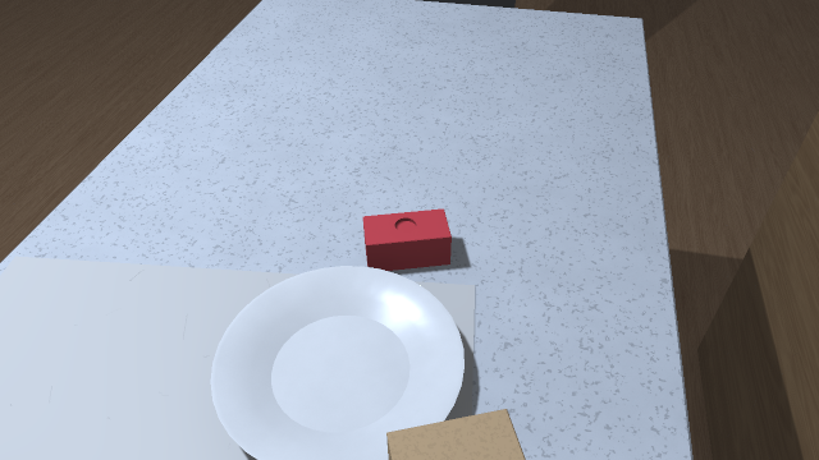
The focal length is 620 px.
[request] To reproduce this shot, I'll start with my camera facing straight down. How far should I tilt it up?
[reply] ~47 deg.
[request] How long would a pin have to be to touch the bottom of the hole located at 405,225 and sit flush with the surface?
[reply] ~3mm.
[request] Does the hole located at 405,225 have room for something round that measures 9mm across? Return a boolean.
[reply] True
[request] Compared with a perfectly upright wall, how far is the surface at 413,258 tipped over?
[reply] ~0 deg.
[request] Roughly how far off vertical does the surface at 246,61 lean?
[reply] ~90 deg.
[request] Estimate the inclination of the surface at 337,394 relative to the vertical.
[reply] ~90 deg.
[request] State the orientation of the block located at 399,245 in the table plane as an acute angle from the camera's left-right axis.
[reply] ~8 deg.
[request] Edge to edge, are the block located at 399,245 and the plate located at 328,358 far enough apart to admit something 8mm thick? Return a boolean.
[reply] True
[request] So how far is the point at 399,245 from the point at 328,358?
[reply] ~106mm.
